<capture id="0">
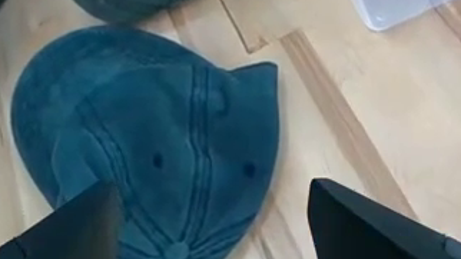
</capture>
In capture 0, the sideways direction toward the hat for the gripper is left.
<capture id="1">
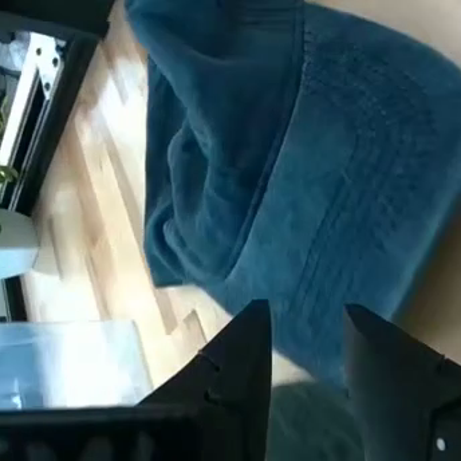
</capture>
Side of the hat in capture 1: right.
